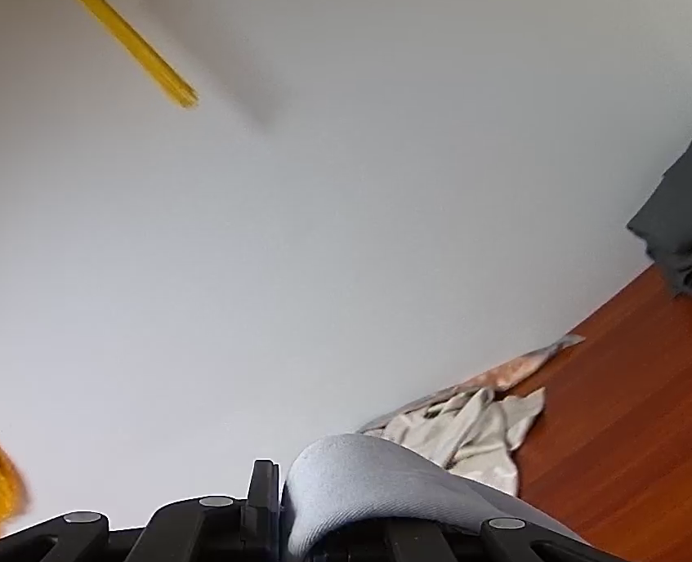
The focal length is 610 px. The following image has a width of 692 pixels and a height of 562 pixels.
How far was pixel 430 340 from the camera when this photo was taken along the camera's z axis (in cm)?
110.7

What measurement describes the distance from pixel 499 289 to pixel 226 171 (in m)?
0.53

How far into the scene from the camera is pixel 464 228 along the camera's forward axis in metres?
1.05

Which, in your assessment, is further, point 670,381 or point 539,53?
point 539,53

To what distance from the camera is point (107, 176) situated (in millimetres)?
1085

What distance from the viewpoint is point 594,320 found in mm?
1028

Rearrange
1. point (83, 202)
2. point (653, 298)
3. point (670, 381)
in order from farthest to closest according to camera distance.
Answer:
point (83, 202)
point (653, 298)
point (670, 381)

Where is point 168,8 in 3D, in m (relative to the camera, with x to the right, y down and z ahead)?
(-0.309, -0.497, 0.995)

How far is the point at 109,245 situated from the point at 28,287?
0.744 feet

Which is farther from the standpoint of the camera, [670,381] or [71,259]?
[71,259]

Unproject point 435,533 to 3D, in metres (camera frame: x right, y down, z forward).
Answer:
(0.014, 0.038, 0.086)

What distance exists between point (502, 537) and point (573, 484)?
74.1 centimetres

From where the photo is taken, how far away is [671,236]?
80.8 cm

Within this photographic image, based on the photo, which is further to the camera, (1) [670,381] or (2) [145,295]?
(2) [145,295]

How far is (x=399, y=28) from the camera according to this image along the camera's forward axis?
97.5cm

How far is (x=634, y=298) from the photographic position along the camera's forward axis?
0.98 m

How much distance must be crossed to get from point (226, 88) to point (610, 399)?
0.81 metres

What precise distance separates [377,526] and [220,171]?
1027 millimetres

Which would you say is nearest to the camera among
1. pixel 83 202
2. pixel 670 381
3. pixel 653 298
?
pixel 670 381

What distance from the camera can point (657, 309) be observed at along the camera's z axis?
2.955 feet

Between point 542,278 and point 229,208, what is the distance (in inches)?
22.61

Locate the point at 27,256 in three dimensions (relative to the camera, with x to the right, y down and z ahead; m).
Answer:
(-0.654, -0.061, 1.143)

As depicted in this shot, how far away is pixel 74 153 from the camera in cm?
107.7
